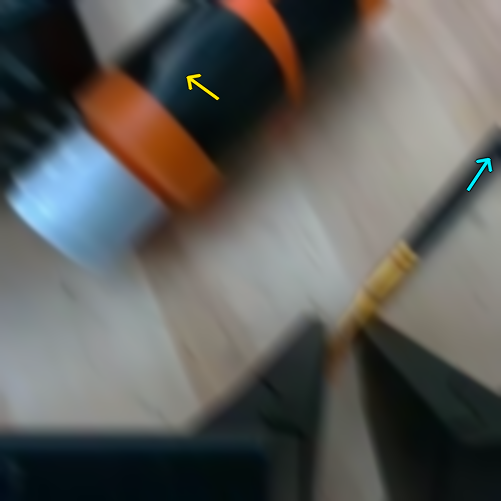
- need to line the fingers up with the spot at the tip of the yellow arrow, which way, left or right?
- Left.
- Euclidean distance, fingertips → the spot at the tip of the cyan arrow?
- 2.2 inches.
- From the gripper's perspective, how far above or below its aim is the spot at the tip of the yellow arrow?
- Up 2.3 inches.
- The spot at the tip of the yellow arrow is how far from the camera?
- 3.6 inches.
